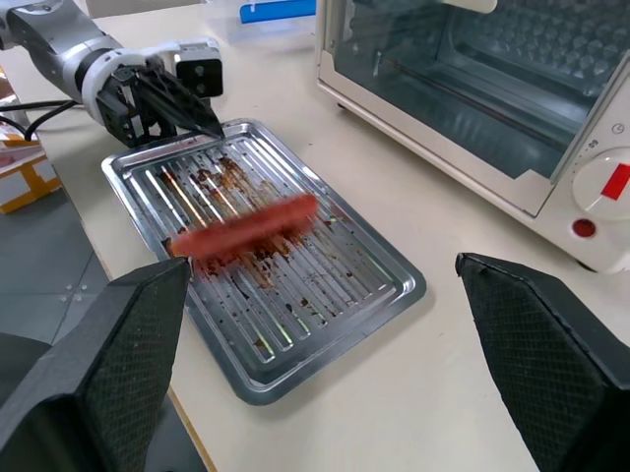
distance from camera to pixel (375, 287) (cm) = 26.0
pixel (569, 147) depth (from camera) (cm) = 25.6
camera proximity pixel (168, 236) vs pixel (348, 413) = pixel (348, 413)
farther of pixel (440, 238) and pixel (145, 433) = pixel (440, 238)
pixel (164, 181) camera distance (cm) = 32.2
